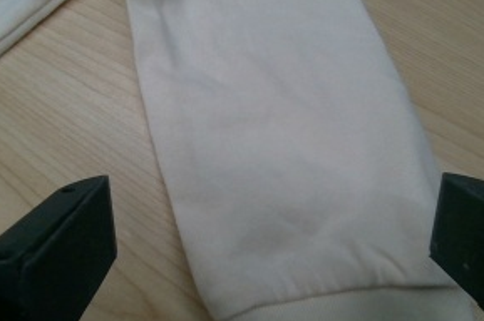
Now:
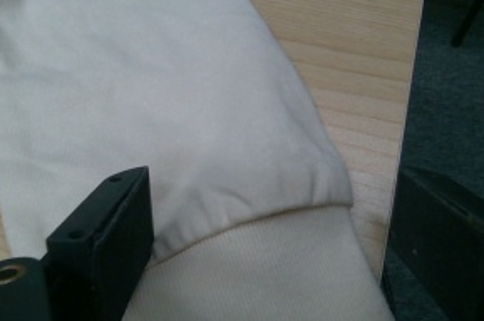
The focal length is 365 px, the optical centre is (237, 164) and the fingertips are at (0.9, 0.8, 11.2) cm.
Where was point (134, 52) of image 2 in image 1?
[289, 83]
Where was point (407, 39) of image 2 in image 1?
out of view
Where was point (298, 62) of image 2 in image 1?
[440, 136]
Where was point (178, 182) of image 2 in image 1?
[327, 222]
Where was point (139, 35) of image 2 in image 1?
[293, 67]
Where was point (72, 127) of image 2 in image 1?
[234, 146]
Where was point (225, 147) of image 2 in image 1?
[373, 202]
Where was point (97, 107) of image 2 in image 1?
[255, 131]
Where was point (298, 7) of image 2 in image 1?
[441, 80]
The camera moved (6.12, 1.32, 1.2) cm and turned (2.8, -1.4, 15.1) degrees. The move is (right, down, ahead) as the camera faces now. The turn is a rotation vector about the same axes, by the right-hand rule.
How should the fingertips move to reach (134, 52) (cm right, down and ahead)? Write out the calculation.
Same point in image 1: (289, 83)
Lens distortion: small
With the camera's turn undone = (289, 83) rotated by (-2.8, 1.4, -15.1) degrees = (277, 89)
Parallax in x = 277 − 134 = 143 px
Pixels from centre = 277 − 237 = 40 px
Depth = (focal length × move right − pixels from centre × move ahead) / parallax = (365 × 6.12 − 40 × 1.2) / 143 = (2233.8 − 48) / 143 = 2185.8 / 143 = 15.3 cm
Right of the camera = (x − centre x) × depth / focal length = (134 − 237) × 15.3 / 365 = -4.3 cm
Down from the camera = (y − centre y) × depth / focal length = (52 − 164) × 15.3 / 365 = -4.7 cm
From the fingertips = (right, down, depth) − fingertips = (-4.3, -4.7, 15.3) − (0.9, 0.8, 11.2) = (-5.2, -5.5, 4.1) cm
Would closing now pinch that exact spot? no
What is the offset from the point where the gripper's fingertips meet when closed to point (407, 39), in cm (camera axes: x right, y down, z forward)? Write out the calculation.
Same point in image 1: out of view, so can't triangulate
Depth by eye ≈ 14.9 cm
Right of the camera = (x − centre x) × depth / focal length = (407 − 237) × 14.9 / 365 = 6.9 cm
Down from the camera = (y − centre y) × depth / focal length = (39 − 164) × 14.9 / 365 = -5.1 cm
From the fingertips = (right, down, depth) − fingertips = (6.9, -5.1, 14.9) − (0.9, 0.8, 11.2) = (6.0, -5.9, 3.7) cm
Would closing now pinch that exact spot? no
